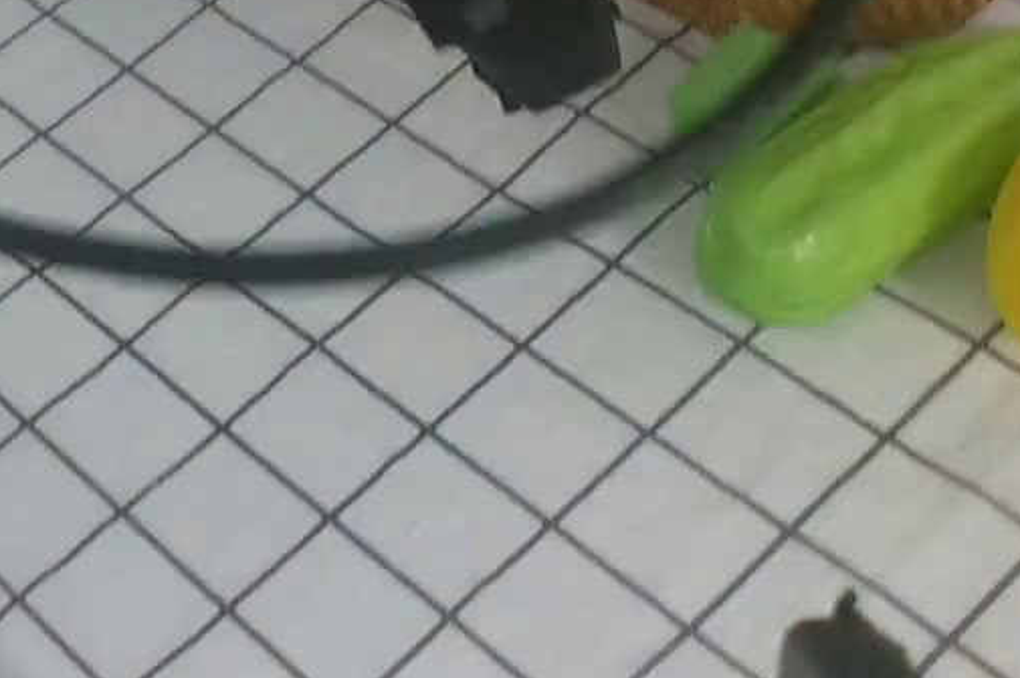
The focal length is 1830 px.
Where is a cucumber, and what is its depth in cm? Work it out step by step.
Position in the image: (883, 164)
Edge pixels: (850, 82), (953, 227)
Size in pixels = √((953 - 850)² + (227 - 82)²) = 178 px
Real size ≈ 4.9 cm
Depth = focal length × real size / size in pixels = 1830 × 4.9 / 178 = 50.4 cm
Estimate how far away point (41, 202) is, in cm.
62.1
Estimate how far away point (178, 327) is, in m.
0.57
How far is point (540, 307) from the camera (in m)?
0.55
